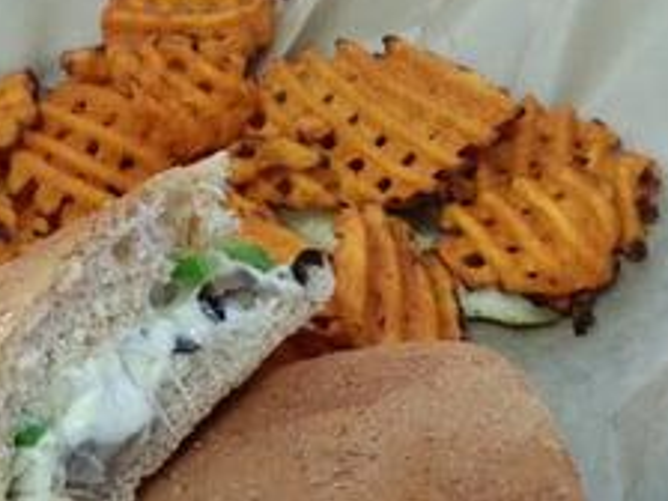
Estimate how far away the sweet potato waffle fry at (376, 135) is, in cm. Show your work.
Edges: (251, 129), (515, 116)
Real size ≈ 6.3 cm
Apparent size = √((515 - 251)² + (129 - 116)²) = 264 px
Focal length ≈ 1560 px
Distance from the camera = focal length × real size / apparent size = 1560 × 6.3 / 264 = 37.2 cm
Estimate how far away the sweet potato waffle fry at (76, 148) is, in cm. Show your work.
Edges: (9, 196), (153, 119)
Real size ≈ 3.8 cm
Apparent size = √((153 - 9)² + (196 - 119)²) = 163 px
Distance from the camera = focal length × real size / apparent size = 1560 × 3.8 / 163 = 36.4 cm
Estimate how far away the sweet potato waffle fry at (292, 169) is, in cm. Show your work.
Edges: (230, 176), (335, 178)
Real size ≈ 2.5 cm
Apparent size = √((335 - 230)² + (178 - 176)²) = 105 px
Distance from the camera = focal length × real size / apparent size = 1560 × 2.5 / 105 = 37.1 cm
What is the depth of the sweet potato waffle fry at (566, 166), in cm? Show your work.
Edges: (498, 141), (656, 214)
Real size ≈ 4.0 cm
Apparent size = √((656 - 498)² + (214 - 141)²) = 174 px
Distance from the camera = focal length × real size / apparent size = 1560 × 4.0 / 174 = 35.9 cm
